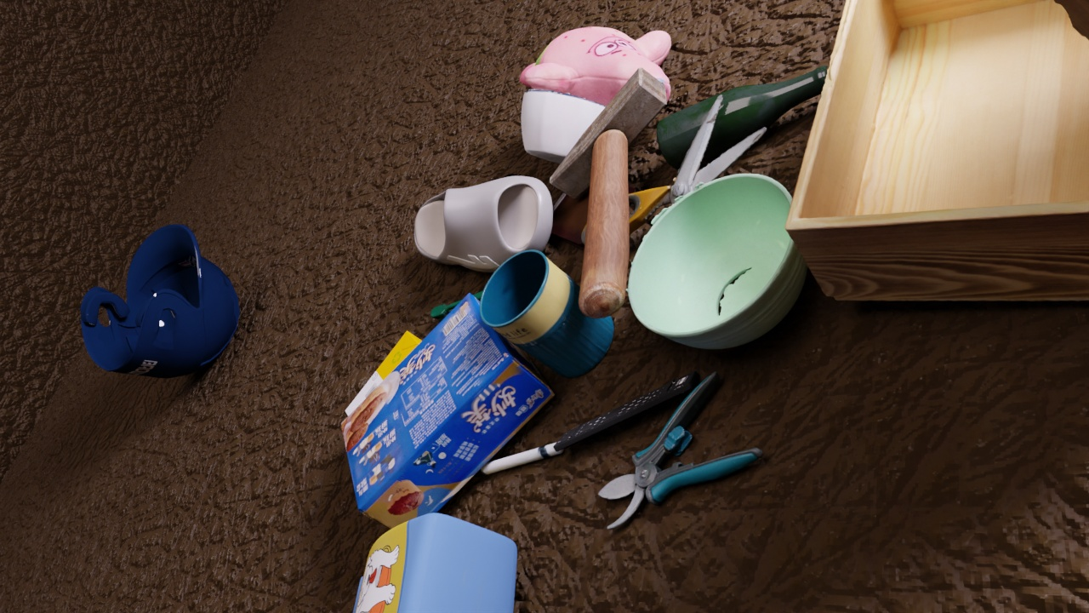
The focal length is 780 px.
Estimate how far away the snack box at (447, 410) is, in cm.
79.1
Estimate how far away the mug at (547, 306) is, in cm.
74.9
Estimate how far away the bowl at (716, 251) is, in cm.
63.0
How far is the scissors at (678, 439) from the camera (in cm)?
60.2
